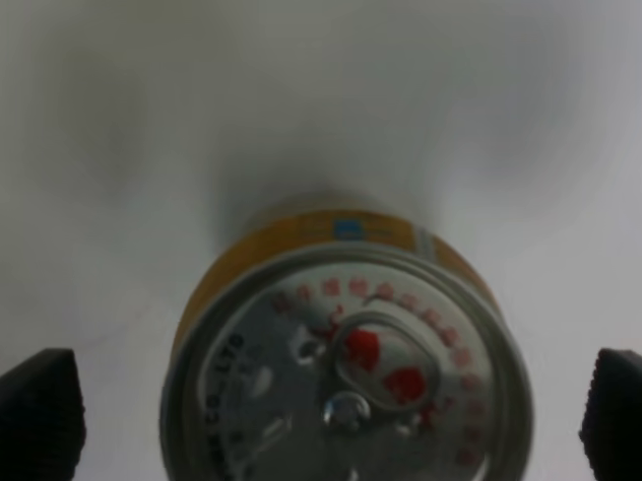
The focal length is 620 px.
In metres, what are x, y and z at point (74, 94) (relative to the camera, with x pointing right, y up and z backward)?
(-0.070, 0.042, -0.179)

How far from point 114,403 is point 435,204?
11.5cm

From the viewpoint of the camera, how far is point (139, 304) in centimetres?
18.7

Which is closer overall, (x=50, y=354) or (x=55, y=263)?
(x=50, y=354)

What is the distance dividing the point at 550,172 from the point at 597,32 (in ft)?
0.142

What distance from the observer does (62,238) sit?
0.183 meters

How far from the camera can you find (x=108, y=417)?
0.625 ft

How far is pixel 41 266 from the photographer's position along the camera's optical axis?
184 mm

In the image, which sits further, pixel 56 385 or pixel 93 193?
pixel 93 193

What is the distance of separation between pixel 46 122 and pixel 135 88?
0.027m

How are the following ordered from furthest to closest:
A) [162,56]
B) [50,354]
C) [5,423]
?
[162,56] → [50,354] → [5,423]

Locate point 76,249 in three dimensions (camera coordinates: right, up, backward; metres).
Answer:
(-0.072, -0.003, -0.184)

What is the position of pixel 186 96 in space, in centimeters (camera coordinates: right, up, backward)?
(-3.9, 4.2, -18.1)

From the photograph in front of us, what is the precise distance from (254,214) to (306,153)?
0.079 ft

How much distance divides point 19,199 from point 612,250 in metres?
0.179

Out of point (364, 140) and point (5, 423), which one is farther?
point (364, 140)

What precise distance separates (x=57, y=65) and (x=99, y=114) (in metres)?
0.017

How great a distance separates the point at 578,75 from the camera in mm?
187

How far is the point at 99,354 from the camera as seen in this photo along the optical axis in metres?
0.188

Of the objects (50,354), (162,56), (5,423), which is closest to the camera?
(5,423)

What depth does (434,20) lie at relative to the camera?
0.599ft

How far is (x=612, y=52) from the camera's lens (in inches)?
7.37

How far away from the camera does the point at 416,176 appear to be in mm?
188
